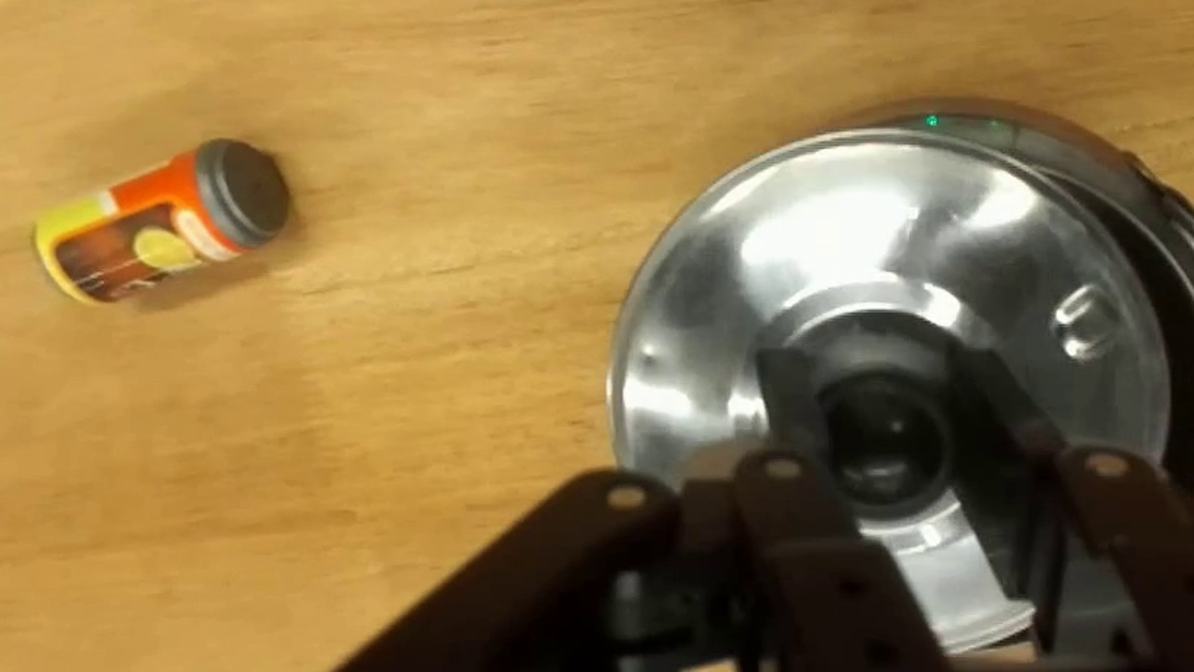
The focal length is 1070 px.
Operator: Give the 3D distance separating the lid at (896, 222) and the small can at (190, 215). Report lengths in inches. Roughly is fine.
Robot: 7in
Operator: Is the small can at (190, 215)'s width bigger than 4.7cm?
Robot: No
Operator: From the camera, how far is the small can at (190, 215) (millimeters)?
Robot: 260mm
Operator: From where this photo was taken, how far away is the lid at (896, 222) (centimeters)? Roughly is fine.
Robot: 18cm
